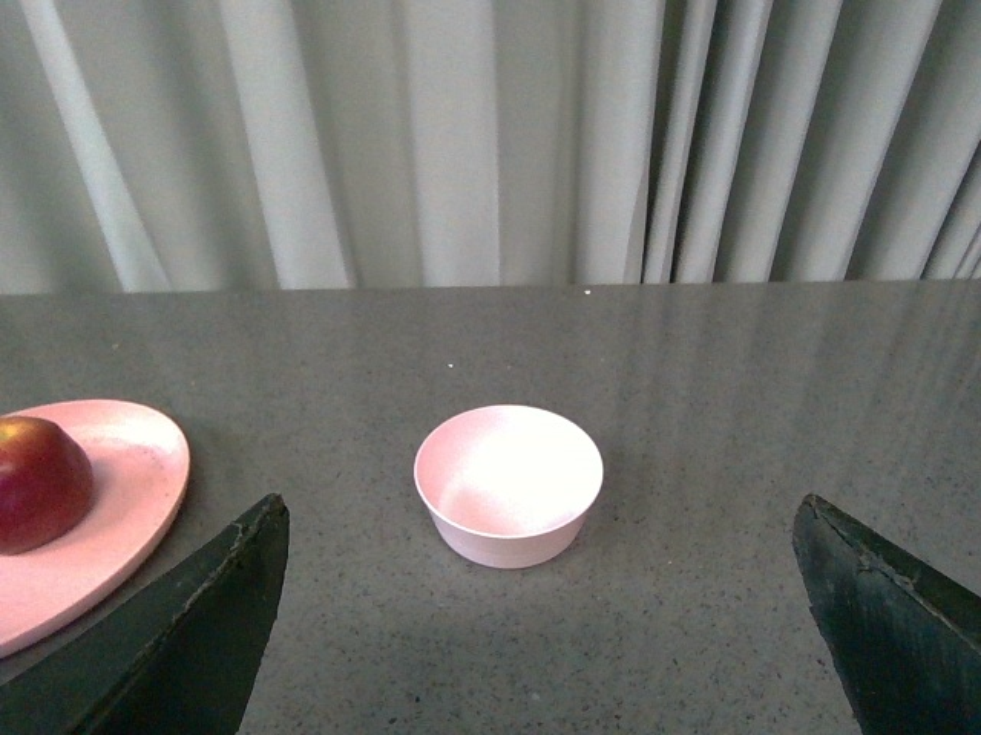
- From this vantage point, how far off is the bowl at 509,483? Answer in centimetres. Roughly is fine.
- 44 cm
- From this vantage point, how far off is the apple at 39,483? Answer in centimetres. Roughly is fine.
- 38 cm
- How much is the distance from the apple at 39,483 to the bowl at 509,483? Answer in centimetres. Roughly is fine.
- 30 cm
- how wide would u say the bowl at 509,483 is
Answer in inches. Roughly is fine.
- 5 in
